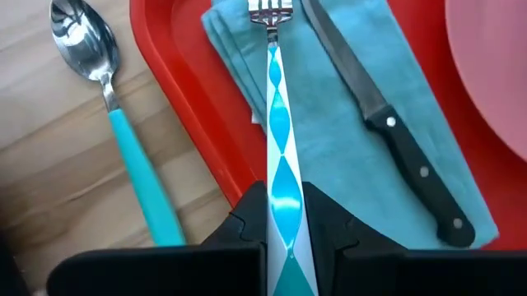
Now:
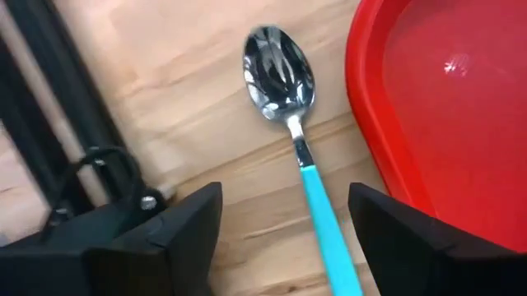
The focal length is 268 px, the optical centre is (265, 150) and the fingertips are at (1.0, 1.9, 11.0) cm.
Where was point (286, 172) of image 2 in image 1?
[102, 126]
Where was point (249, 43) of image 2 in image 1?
[53, 8]
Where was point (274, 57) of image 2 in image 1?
[80, 24]
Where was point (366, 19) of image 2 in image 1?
out of view
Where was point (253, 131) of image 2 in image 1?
[70, 91]
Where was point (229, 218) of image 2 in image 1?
[48, 183]
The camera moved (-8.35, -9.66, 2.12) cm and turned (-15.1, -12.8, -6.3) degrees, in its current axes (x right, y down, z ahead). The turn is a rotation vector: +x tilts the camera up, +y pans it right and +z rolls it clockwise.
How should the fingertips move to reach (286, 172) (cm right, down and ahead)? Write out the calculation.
Same point in image 1: (102, 126)
Lens distortion: small
With the camera's turn undone = (102, 126) rotated by (15.1, 12.8, 6.3) degrees = (175, 43)
Shift in y = 43 - 172 = -129 px
Pixels from centre = 43 - 150 = -107 px
Depth = (focal length * move down - pixels from centre * move ahead) / shift = (268 * (-9.66) - (-107) * 2.12) / (-129) = (-2588.88 - (-226.84)) / (-129) = -2362.04 / (-129) = 18.3 cm
Right of the camera = (x - centre x) * depth / focal length = (286 - 265) * 18.3 / 268 = 1.4 cm
Down from the camera = (y - centre y) * depth / focal length = (172 - 150) * 18.3 / 268 = 1.5 cm
Offset = (right, down, depth) - fingertips = (1.4, 1.5, 18.3) - (1.0, 1.9, 11.0) = (0.4, -0.4, 7.3) cm
Is that point where the fingertips would close? no
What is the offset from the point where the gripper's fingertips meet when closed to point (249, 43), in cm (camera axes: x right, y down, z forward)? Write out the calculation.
Same point in image 1: (53, 8)
Lens distortion: small
With the camera's turn undone = (53, 8) rotated by (15.1, 12.8, 6.3) degrees = (127, -91)
Shift in y = -91 - 43 = -134 px
Pixels from centre = -91 - 150 = -241 px
Depth = (focal length * move down - pixels from centre * move ahead) / shift = (268 * (-9.66) - (-241) * 2.12) / (-134) = (-2588.88 - (-510.92)) / (-134) = -2077.96 / (-134) = 15.5 cm
Right of the camera = (x - centre x) * depth / focal length = (249 - 265) * 15.5 / 268 = -0.9 cm
Down from the camera = (y - centre y) * depth / focal length = (43 - 150) * 15.5 / 268 = -6.2 cm
Offset = (right, down, depth) - fingertips = (-0.9, -6.2, 15.5) - (1.0, 1.9, 11.0) = (-1.9, -8.1, 4.5) cm
Is that point where the fingertips would close? no
